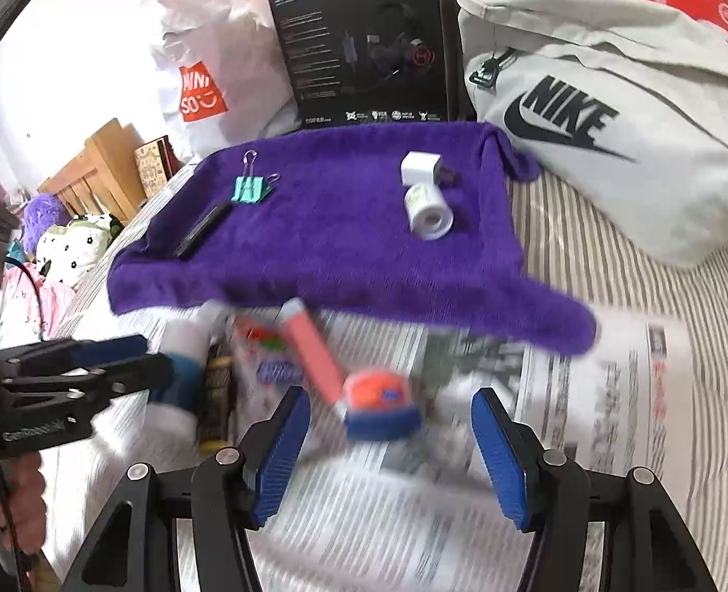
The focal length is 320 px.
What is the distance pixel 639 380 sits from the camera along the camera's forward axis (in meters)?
0.12

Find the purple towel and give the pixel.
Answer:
[332,248]

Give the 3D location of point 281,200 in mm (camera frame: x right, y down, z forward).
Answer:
(-80, -91, 294)

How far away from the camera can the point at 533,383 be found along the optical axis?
0.15m

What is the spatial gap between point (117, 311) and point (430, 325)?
0.977 feet

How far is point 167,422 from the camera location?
0.14m

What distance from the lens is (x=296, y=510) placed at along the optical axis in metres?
0.13

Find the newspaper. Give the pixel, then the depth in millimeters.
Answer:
(621, 426), 117 millimeters

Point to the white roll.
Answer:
(429, 214)

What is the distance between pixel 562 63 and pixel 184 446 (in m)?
0.40

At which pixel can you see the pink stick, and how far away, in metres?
(314, 355), 0.175 metres

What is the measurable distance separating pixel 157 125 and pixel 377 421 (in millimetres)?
892

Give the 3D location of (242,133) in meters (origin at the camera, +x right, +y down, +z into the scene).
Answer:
(-0.173, -0.227, 0.389)

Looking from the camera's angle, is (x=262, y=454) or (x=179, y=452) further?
(x=179, y=452)

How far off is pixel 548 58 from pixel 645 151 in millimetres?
133

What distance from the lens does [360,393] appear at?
0.14m

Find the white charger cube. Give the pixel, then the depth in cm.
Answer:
(420, 169), 24.6 cm

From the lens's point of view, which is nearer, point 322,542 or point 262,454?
point 262,454

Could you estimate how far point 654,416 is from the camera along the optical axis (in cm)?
11.1

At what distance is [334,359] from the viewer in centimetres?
18.3

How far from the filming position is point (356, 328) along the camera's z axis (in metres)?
0.19

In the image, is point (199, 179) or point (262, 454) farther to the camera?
point (199, 179)
